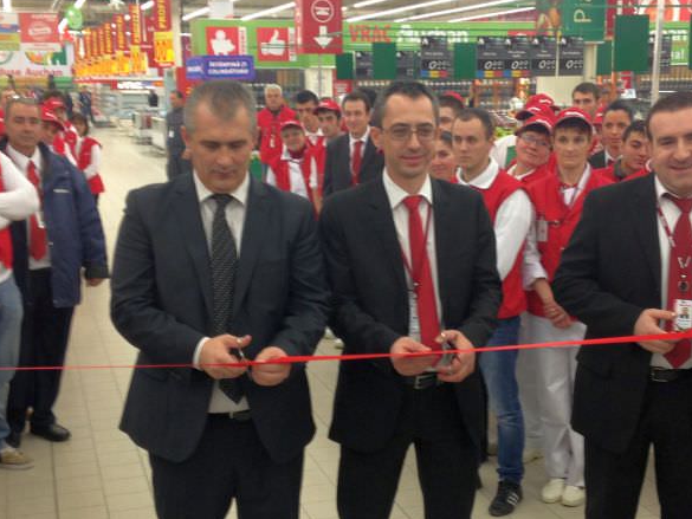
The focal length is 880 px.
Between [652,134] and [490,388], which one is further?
[490,388]

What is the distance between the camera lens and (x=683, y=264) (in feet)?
8.22

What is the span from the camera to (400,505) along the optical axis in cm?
398

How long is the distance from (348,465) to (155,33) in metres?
19.3

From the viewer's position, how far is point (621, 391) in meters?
2.54

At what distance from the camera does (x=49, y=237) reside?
4717 millimetres

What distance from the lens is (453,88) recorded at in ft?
46.4

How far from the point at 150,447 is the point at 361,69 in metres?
10.9

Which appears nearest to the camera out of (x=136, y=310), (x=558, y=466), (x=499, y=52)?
(x=136, y=310)

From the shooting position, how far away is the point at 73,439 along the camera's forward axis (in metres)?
4.95

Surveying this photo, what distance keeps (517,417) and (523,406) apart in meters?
0.31

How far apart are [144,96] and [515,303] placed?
31306 millimetres

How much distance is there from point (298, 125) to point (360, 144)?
1766mm

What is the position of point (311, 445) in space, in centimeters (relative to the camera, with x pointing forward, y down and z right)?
(471, 100, -18)

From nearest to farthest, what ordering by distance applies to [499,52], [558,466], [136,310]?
[136,310] < [558,466] < [499,52]

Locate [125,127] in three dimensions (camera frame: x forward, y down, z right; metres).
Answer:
(35.07, -5.21, -8.65)

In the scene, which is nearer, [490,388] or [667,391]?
[667,391]

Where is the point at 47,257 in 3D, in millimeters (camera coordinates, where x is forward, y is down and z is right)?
(4791, -12, -1600)

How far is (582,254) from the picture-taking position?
2.62m

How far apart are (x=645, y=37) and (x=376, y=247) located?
6371 millimetres

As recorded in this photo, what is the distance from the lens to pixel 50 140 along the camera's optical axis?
7543 mm

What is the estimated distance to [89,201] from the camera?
4.85m
